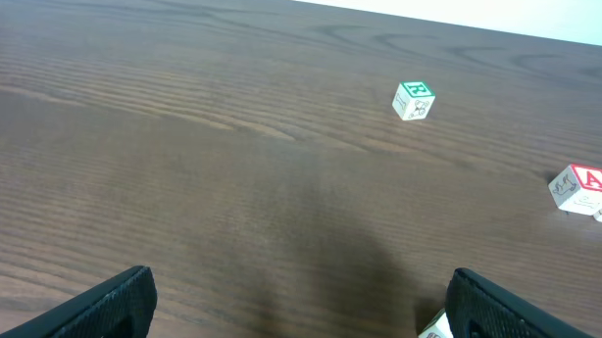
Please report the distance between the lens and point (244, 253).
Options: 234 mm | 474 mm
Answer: 234 mm
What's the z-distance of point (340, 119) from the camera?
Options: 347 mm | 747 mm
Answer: 347 mm
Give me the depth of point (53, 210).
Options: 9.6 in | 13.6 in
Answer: 9.6 in
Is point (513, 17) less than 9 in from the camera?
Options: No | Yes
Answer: No
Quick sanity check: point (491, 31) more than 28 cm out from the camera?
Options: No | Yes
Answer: Yes
